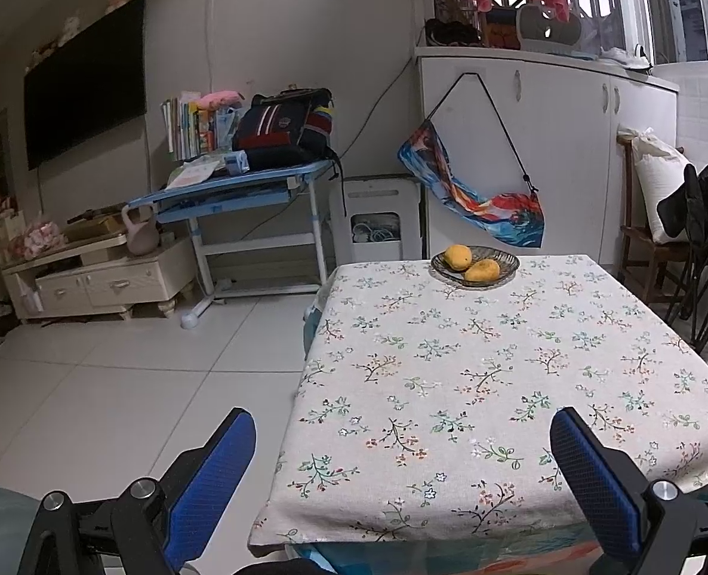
Please verify whether the lens is less than 0.9 m from the surface at <264, 279>.
[a] No [b] Yes
Answer: [a] No
Depth comparison between the surface at <202, 292> and the surface at <148, 264>: which is farther?
[a] the surface at <202, 292> [b] the surface at <148, 264>
Answer: [a] the surface at <202, 292>
Which is the closer of the two, the surface at <86, 261> or the surface at <579, 52>?
[a] the surface at <86, 261> [b] the surface at <579, 52>
Answer: [b] the surface at <579, 52>
Say the depth of the surface at <274, 47>.
[a] 2.5 m [b] 1.4 m
Answer: [b] 1.4 m
